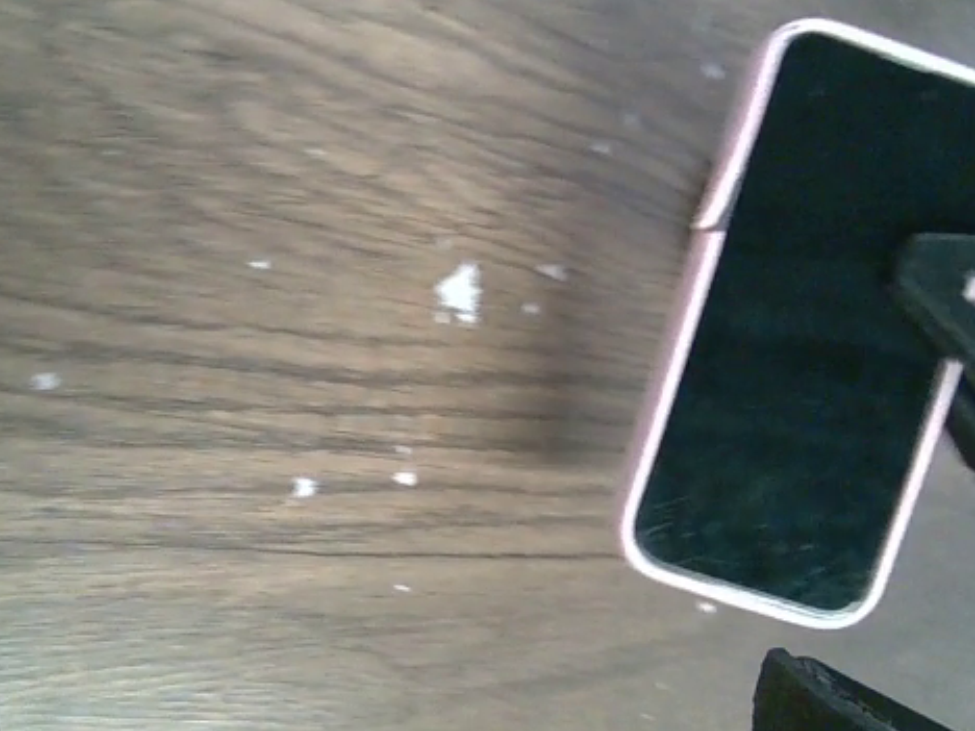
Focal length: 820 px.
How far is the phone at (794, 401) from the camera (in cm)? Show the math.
Actual size ≈ 15.4 cm
Opposite edges: (732, 605), (904, 44)
Size in pixels = sqrt((904 - 732)^2 + (605 - 44)^2) = 587 px
Distance from the camera = focal length * actual size / size in pixels = 820 * 15.4 / 587 = 21.5 cm
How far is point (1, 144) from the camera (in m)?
0.167
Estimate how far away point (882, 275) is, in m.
0.212
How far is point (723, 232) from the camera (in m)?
0.210
